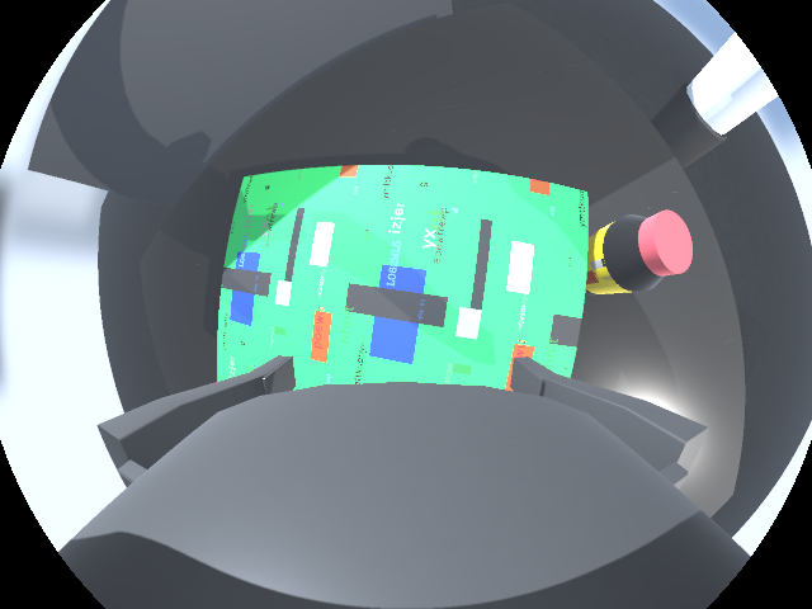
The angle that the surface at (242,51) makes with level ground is 90 deg.
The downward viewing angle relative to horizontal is 79 deg.
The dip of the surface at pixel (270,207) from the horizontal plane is 0 deg.
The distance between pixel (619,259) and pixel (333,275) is 16.1 cm.
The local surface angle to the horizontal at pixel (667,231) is 0 deg.
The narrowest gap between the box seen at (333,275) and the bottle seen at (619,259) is 0.7 cm.
